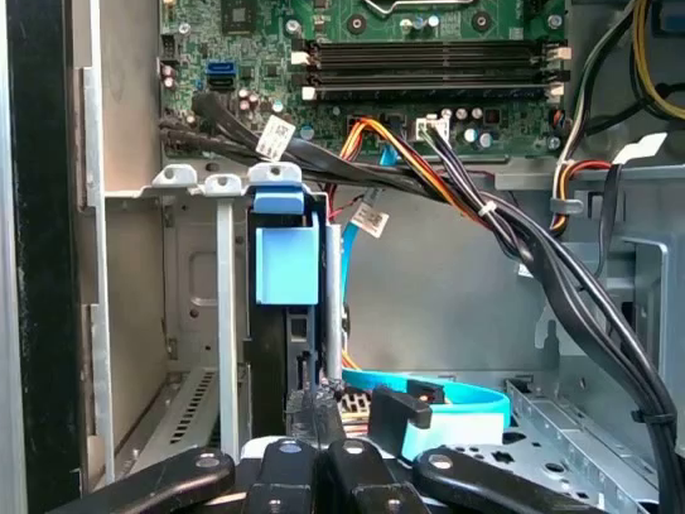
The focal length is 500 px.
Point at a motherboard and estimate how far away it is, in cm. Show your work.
Position in the image: (322, 18)
Edges: (162, 34), (564, 34)
Span in pixels = 564 − 162 = 402 px
Physical span ≈ 24.0 cm
Distance from the camera = focal length × physical span / span in pixels = 500 × 24.0 / 402 = 29.9 cm
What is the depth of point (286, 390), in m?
0.176
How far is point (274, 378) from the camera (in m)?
0.176
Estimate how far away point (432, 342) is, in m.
0.329
